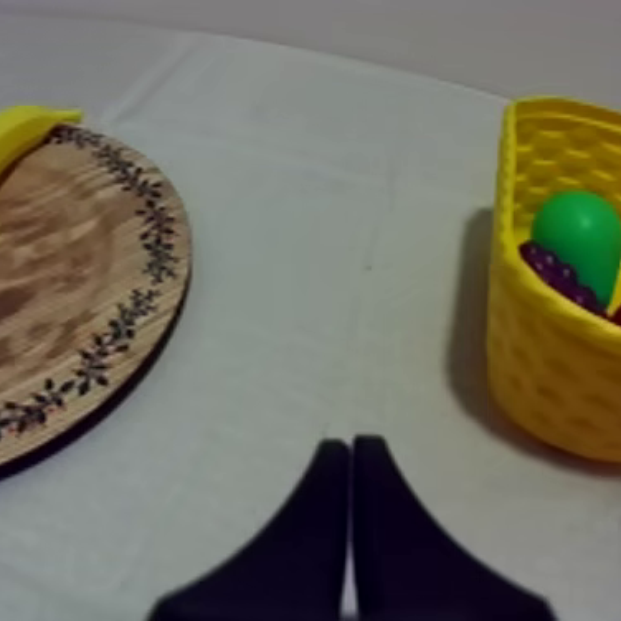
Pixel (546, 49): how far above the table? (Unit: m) Measured up from the table, pixel (546, 49) is at 0.057 metres.
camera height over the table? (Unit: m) The lens's height over the table is 0.265 metres.
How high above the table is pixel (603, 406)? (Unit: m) Pixel (603, 406) is 0.058 metres above the table.
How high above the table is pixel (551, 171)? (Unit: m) Relative to the table, the height of pixel (551, 171) is 0.055 metres.
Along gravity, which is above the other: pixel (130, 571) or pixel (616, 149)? The one that's higher is pixel (616, 149).
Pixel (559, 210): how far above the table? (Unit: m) Pixel (559, 210) is 0.053 metres above the table.
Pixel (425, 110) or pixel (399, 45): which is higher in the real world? The one that's higher is pixel (399, 45).
